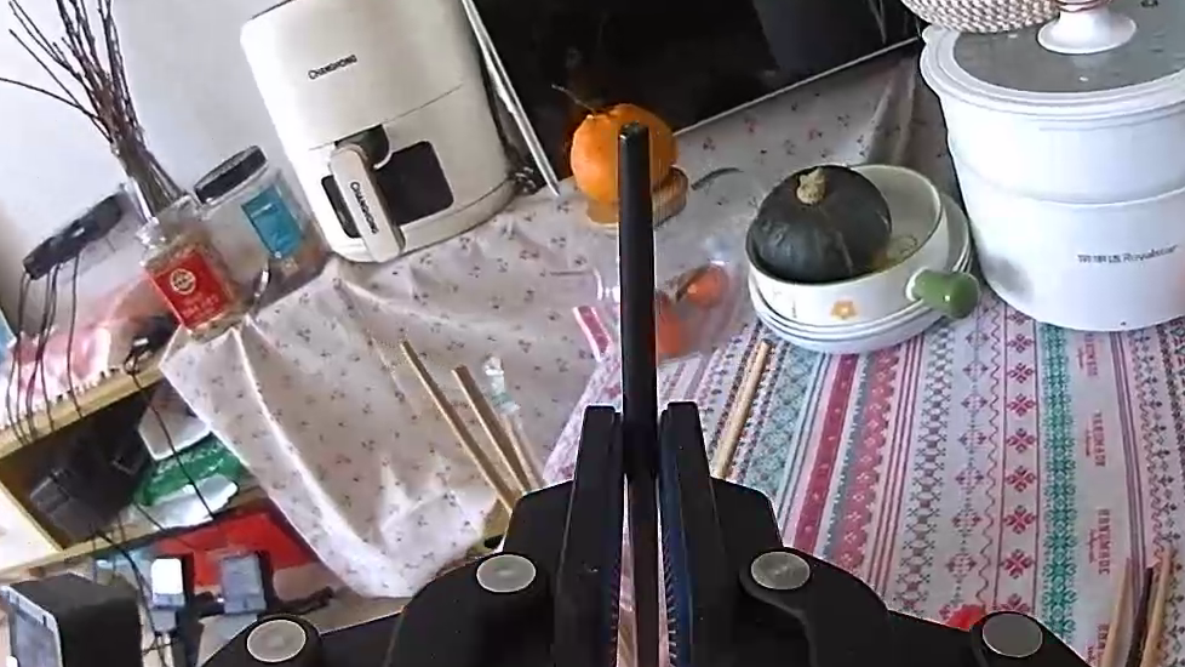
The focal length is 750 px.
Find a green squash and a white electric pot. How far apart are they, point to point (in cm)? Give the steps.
Green squash: pixel (818, 228), depth ≈ 49.6 cm
White electric pot: pixel (1087, 124), depth ≈ 34.1 cm
Gap in the image plane ≈ 12.7 cm
Depth gap = 49.6 - 34.1 = 15.5 cm
Distance = sqrt(gap in the image plane^2 + depth gap^2) = sqrt(12.7^2 + 15.5^2) = 20.0 cm
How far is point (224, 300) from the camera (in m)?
0.74
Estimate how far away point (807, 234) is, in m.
0.50
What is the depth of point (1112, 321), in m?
0.41
